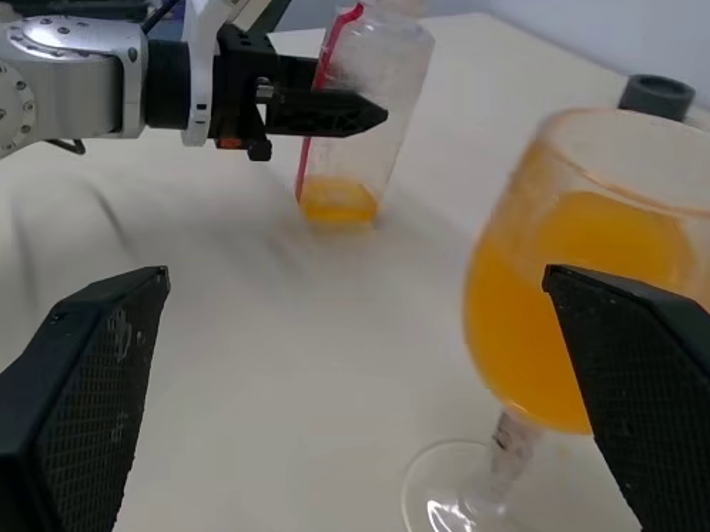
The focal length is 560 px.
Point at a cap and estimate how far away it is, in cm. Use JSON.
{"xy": [655, 94], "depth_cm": 53.3}
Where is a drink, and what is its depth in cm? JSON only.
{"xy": [595, 230], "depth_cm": 14.0}
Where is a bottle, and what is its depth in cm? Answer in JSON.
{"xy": [375, 52], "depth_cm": 31.0}
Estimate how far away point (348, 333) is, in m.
0.326
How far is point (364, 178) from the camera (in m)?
0.372
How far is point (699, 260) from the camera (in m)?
0.135
